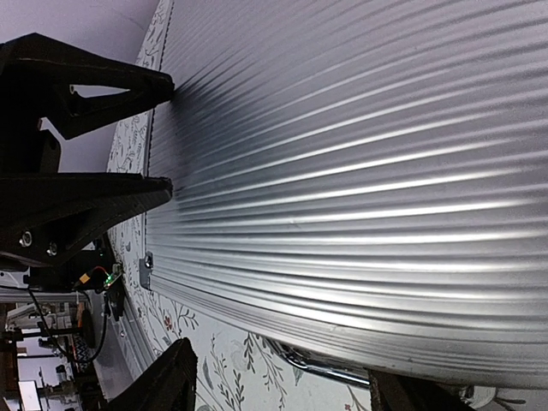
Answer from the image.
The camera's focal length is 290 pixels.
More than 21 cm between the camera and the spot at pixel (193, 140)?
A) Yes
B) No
B
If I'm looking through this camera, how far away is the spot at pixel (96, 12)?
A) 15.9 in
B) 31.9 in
A
